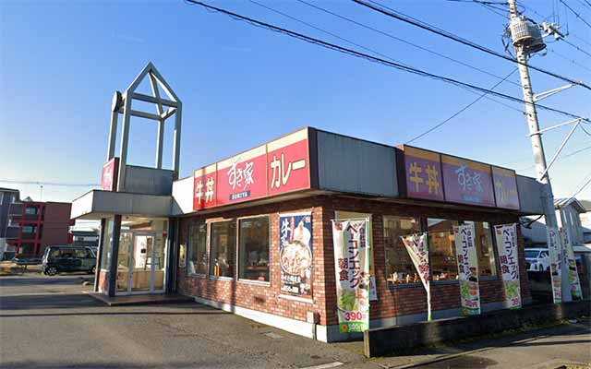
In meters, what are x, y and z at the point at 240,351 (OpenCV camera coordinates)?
(-1.09, 3.29, 6.86)

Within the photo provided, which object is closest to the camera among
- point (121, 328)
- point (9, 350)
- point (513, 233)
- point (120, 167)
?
point (9, 350)

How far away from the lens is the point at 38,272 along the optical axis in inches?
1080

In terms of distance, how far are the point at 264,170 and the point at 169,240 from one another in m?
7.45

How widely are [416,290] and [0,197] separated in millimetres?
63166

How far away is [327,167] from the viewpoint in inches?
292

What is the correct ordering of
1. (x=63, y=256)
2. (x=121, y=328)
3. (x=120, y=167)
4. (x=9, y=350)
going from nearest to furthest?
(x=9, y=350), (x=121, y=328), (x=120, y=167), (x=63, y=256)

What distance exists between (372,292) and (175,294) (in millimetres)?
8393

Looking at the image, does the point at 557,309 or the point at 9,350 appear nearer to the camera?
the point at 9,350

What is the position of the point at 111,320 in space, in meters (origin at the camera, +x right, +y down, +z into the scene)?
(-4.87, 3.60, 9.16)

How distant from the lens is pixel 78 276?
77.5 ft

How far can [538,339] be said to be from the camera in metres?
8.29

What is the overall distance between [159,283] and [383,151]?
10.5m

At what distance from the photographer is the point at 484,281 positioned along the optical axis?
36.5ft

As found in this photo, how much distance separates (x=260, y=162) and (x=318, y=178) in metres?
1.97

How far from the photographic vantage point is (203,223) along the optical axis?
12.5 m

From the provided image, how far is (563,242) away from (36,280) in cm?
2569

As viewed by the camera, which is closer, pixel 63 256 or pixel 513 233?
pixel 513 233

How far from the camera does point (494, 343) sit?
7844 mm

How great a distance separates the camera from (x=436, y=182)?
915cm

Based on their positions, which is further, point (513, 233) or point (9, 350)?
point (513, 233)

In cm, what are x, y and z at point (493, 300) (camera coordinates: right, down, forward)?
(638, 373, 1118)

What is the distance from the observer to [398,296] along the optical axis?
8734 mm
